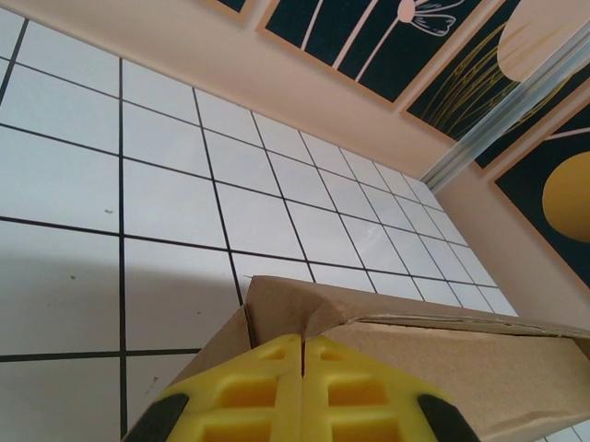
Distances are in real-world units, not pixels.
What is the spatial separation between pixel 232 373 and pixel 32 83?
405 millimetres

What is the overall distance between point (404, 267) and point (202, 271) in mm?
330

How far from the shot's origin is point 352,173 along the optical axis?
66.4 centimetres

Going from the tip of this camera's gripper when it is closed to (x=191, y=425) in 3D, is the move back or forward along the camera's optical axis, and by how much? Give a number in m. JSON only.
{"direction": "back", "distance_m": 0.038}

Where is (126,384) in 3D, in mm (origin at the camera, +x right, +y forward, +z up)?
(-105, 227, -101)

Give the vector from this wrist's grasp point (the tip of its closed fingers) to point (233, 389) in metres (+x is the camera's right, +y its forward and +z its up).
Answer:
(-0.013, -0.022, 0.001)

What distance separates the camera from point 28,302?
0.739 feet

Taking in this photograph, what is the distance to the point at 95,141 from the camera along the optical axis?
34.9 cm

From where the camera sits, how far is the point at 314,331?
3.78 inches

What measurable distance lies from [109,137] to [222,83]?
264 millimetres

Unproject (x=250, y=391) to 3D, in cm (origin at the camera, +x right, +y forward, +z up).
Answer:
(-0.9, 7.3, -3.4)

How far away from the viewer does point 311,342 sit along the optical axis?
3.39 inches

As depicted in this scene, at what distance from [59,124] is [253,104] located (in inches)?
13.00

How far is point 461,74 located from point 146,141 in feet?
2.046

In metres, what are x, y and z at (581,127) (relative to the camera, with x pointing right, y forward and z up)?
(0.569, 0.713, 0.189)

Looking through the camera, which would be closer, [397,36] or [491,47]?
[397,36]

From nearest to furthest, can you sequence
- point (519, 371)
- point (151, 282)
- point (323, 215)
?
point (519, 371), point (151, 282), point (323, 215)

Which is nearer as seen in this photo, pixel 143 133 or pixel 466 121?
pixel 143 133

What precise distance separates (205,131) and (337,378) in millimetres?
446

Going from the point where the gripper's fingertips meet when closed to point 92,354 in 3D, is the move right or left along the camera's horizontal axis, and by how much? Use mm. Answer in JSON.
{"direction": "left", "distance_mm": 128}

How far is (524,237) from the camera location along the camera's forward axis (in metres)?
0.755

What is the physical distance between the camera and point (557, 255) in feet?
2.310

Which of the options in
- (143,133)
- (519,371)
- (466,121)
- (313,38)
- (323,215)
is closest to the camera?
(519,371)

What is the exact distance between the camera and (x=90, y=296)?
25.1 cm

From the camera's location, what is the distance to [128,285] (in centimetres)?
27.1

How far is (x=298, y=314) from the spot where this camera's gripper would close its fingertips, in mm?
15

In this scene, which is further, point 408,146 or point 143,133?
point 408,146
